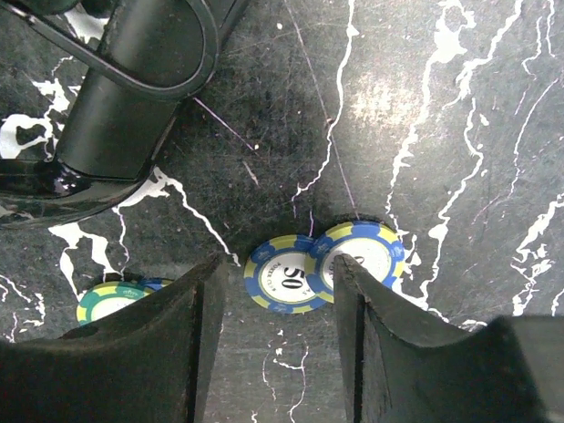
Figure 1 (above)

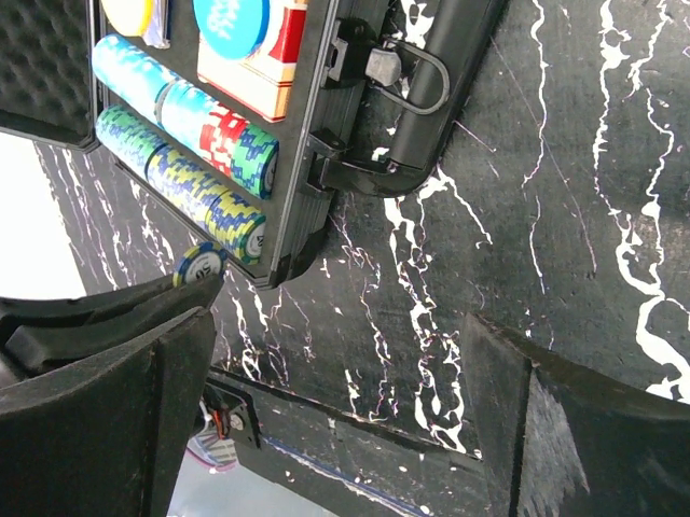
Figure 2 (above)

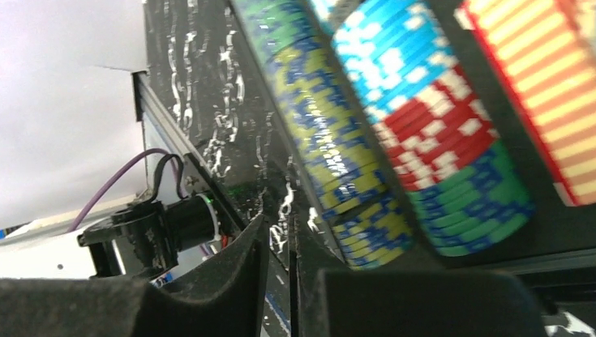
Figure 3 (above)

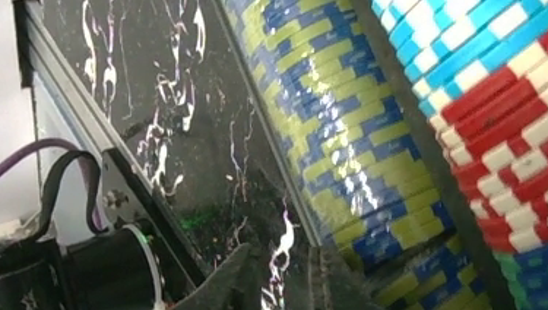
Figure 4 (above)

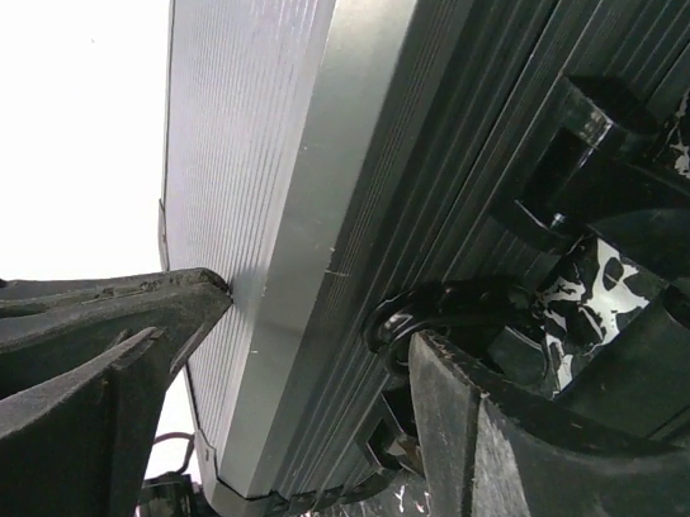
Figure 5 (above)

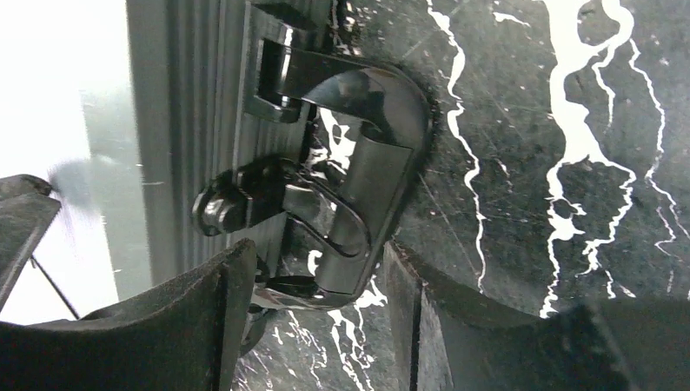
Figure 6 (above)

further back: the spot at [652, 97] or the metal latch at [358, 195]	the metal latch at [358, 195]
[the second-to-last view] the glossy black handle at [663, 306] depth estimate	12.8 centimeters
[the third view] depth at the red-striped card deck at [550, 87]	9.0 centimeters
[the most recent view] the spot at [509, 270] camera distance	15.1 centimeters
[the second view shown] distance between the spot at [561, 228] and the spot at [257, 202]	17.8 centimeters
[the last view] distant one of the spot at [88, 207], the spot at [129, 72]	the spot at [88, 207]
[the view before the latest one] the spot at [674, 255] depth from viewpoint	11.8 centimeters
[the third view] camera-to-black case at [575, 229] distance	10.0 centimeters
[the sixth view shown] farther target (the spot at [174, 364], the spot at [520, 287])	the spot at [520, 287]
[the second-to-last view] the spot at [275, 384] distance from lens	17.3 centimeters
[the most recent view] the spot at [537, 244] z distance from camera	14.0 centimeters
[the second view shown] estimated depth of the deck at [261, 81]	24.8 centimeters
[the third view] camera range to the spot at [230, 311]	7.5 centimeters
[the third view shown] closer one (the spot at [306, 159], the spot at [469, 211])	the spot at [469, 211]
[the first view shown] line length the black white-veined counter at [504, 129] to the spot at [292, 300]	10.2 centimeters
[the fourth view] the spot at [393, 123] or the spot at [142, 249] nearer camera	the spot at [393, 123]
